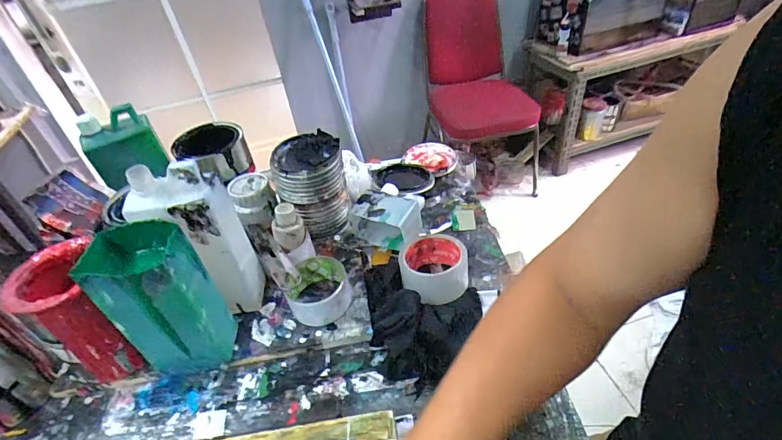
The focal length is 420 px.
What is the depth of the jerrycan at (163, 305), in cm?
48.3
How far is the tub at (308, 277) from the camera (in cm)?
56.1
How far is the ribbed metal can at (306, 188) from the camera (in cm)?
64.8
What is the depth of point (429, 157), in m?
0.81
